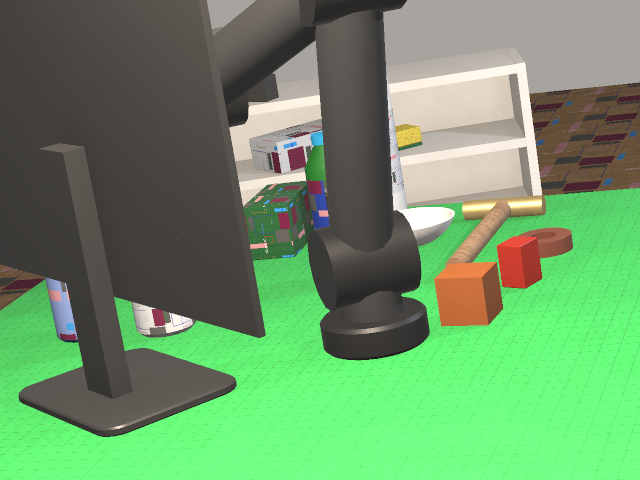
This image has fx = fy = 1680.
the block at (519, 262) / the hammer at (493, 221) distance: 0.24 m
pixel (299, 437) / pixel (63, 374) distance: 0.39 m
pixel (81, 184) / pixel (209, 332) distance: 0.33 m
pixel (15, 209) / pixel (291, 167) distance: 1.26 m
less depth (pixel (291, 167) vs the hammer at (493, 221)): The hammer at (493, 221)
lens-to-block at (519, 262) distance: 1.95 m
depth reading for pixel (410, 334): 1.80 m
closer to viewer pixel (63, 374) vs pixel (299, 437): Pixel (299, 437)
